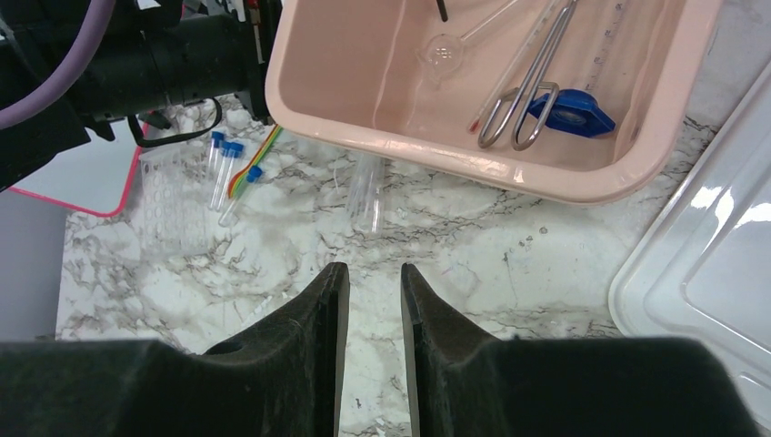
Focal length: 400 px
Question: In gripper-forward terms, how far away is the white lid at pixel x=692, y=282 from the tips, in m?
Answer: 0.047 metres

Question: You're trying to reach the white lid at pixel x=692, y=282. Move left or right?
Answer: Right

